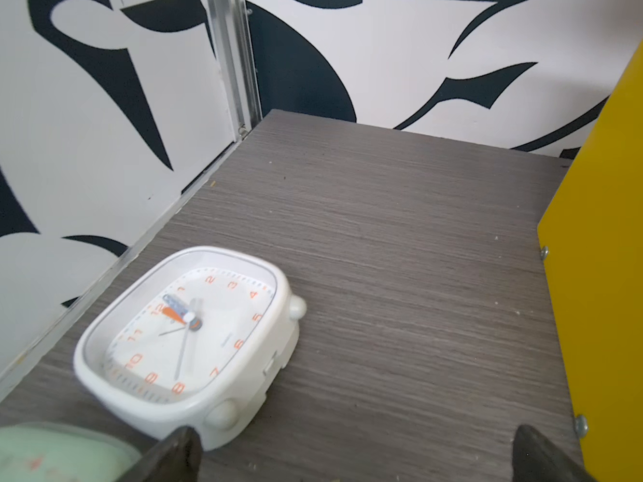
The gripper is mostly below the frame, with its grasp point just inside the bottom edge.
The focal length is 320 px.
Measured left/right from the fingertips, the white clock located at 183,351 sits 78 mm to the left.
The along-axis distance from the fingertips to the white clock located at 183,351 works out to 60 mm.
